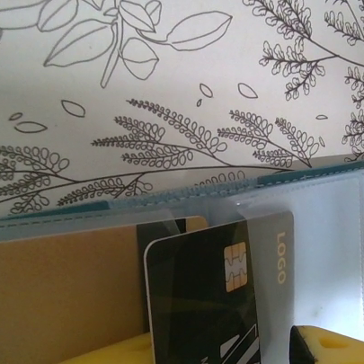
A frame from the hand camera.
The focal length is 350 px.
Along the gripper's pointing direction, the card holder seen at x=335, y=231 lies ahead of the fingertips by 0.036 m.
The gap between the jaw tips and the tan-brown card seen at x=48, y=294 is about 0.048 m.
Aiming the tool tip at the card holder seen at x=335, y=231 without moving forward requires 0.034 m to the right and 0.014 m up.
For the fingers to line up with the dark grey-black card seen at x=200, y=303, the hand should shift 0.008 m to the left.
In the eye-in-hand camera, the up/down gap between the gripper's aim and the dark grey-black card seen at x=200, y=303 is 0.023 m up.
